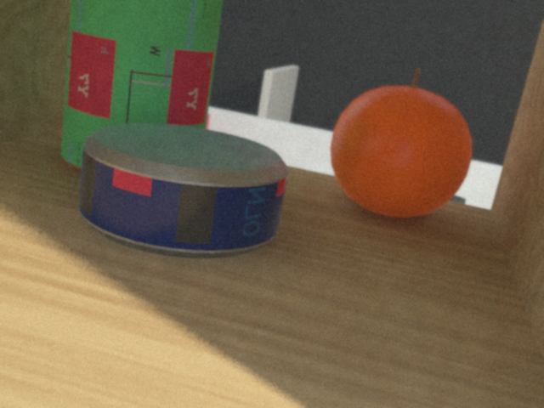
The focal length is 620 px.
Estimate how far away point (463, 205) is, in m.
0.380
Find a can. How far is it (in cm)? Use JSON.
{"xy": [181, 189], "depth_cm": 22.1}
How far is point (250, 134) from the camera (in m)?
1.382
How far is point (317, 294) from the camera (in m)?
0.222
